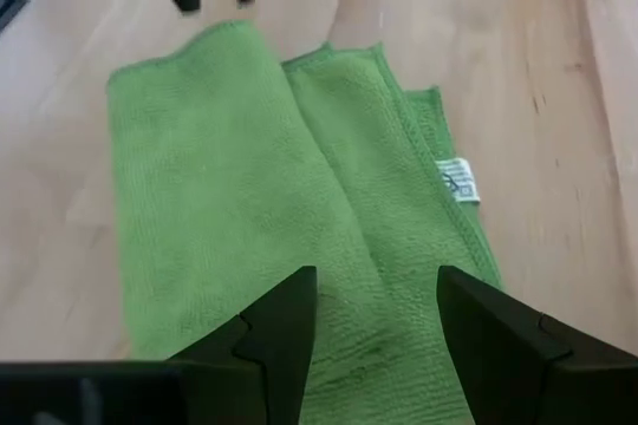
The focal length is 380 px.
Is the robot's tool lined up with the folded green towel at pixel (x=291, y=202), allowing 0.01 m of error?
no
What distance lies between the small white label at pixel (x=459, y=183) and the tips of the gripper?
About 0.067 m from the small white label at pixel (x=459, y=183).
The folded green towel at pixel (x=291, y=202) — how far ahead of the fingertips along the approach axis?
Something like 0.039 m.
